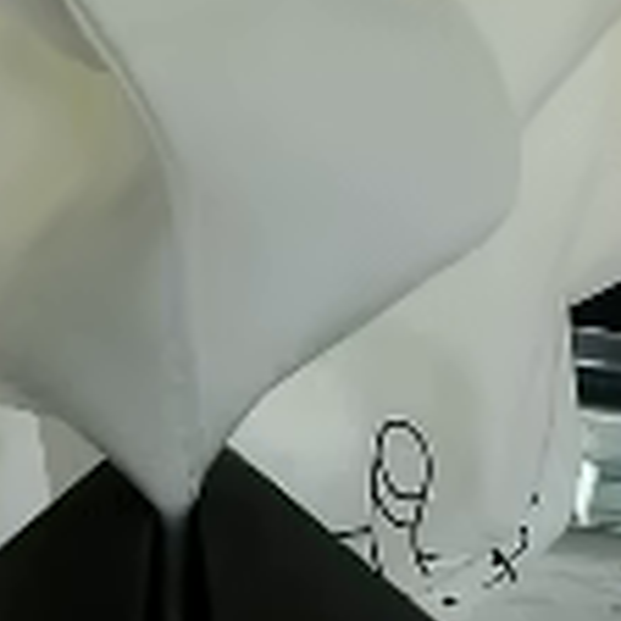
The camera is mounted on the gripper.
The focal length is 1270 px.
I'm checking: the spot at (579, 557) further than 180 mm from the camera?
Yes.
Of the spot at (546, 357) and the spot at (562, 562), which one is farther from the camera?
The spot at (562, 562).
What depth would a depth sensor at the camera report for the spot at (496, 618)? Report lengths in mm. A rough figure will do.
396 mm.
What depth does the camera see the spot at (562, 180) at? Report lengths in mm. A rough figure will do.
311 mm.
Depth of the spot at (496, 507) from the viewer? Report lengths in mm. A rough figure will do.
325 mm.
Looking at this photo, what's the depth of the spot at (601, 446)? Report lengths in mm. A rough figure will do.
375 mm.
